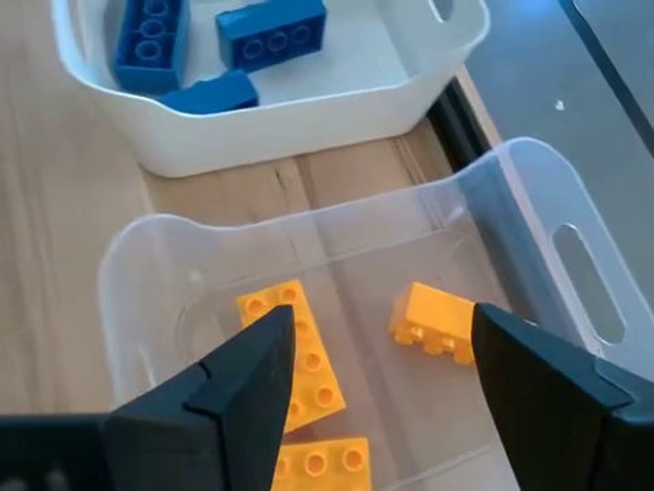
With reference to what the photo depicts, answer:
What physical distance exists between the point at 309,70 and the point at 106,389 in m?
0.222

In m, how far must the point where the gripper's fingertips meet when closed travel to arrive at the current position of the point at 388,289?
0.139

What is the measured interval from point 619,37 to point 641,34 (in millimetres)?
109

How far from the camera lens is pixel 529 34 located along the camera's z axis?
1.485m

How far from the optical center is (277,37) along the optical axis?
0.266 meters

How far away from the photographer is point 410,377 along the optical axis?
23.1cm

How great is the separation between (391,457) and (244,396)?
0.175m

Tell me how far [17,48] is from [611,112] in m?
1.646

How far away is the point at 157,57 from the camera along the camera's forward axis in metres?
0.248

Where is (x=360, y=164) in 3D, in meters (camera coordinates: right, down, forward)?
(0.021, -0.051, 0.277)

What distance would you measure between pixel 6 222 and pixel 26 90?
0.084 metres

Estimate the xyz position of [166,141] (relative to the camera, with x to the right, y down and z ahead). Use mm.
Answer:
(-76, -50, 213)

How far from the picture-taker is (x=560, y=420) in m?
0.068

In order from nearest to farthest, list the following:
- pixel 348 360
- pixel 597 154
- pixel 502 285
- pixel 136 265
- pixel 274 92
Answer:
pixel 136 265, pixel 348 360, pixel 502 285, pixel 274 92, pixel 597 154

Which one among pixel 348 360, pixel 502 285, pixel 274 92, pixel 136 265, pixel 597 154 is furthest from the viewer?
pixel 597 154

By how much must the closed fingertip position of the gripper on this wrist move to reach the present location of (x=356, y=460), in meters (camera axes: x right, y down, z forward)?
(-0.002, 0.073, 0.080)

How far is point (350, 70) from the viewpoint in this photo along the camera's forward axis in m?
0.299

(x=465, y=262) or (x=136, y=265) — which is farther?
(x=465, y=262)

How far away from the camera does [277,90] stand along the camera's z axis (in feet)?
0.927

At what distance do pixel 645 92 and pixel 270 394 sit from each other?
1869mm

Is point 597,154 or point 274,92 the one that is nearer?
point 274,92

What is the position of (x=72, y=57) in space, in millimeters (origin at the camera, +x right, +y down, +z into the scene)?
(-104, -77, 183)

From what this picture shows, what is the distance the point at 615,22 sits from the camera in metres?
1.579

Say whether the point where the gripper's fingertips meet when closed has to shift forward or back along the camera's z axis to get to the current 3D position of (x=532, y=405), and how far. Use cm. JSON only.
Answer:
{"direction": "back", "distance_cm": 3.2}

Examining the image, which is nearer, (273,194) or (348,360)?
(348,360)

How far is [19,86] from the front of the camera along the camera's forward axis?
0.858 feet

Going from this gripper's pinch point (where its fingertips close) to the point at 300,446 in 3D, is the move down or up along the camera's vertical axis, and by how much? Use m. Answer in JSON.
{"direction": "down", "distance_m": 0.066}
